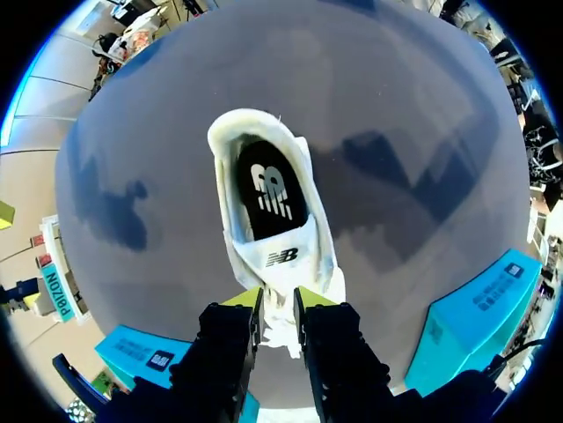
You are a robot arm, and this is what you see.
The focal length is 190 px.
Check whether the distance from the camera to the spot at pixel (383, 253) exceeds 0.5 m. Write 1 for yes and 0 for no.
0
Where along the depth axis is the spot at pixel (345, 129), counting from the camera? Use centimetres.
19.9 cm
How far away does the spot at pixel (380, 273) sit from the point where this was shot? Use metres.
0.224 m
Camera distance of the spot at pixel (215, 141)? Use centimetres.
10.8 cm
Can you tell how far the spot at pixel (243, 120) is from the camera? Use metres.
0.099 m
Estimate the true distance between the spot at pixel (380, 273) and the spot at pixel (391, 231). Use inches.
2.4 in
